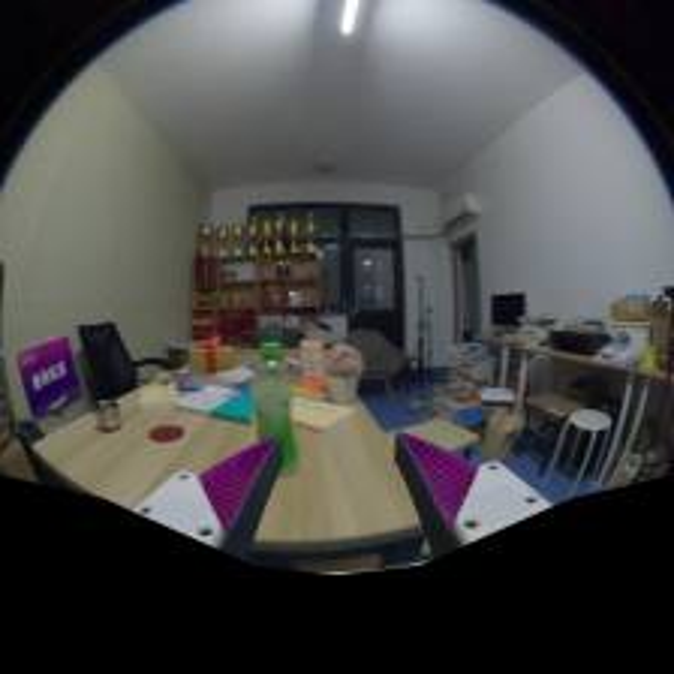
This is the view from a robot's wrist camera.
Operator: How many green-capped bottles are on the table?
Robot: There is one green-capped bottle on the table.
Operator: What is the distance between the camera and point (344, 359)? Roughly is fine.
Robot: 0.7 m
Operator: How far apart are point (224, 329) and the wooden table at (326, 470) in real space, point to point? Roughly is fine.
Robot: 3.2 m
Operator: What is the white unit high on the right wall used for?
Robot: Cooling or heating the room
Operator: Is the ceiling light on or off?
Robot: The ceiling light is on.
